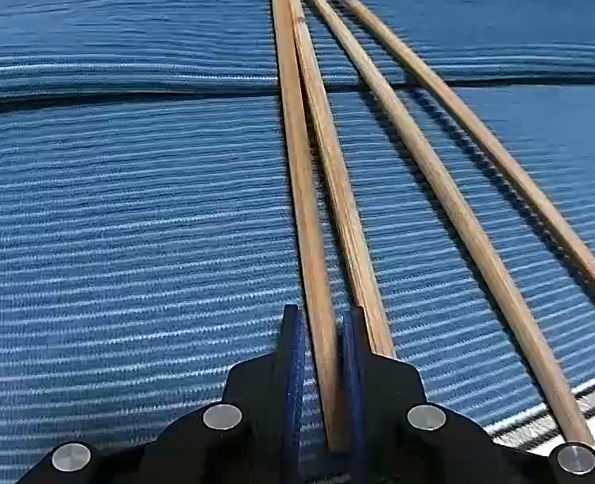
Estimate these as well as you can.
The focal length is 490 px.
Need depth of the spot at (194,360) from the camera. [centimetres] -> 12.5 centimetres
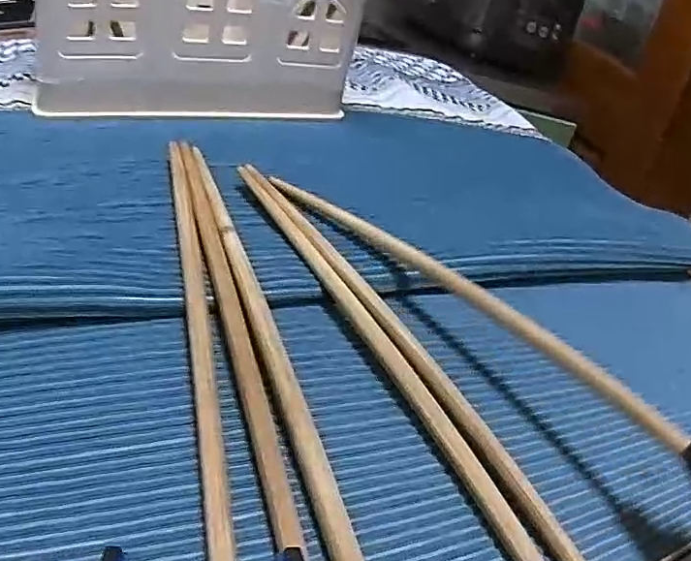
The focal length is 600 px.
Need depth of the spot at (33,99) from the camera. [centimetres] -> 29.5 centimetres
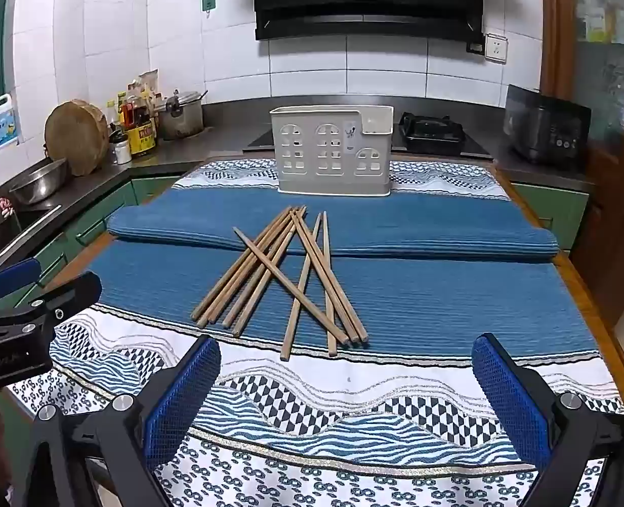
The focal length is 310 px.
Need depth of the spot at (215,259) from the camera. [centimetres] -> 39.3 centimetres
